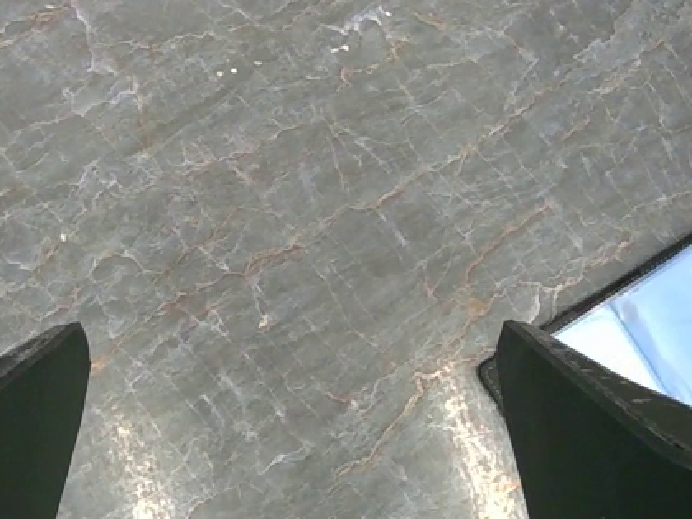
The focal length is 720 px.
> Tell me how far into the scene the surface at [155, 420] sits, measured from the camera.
~33.1 cm
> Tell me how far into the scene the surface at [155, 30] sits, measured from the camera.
~36.8 cm
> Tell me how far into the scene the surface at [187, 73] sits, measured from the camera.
~36.5 cm
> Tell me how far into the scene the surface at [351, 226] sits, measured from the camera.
~36.1 cm
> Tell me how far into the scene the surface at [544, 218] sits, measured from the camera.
~37.6 cm
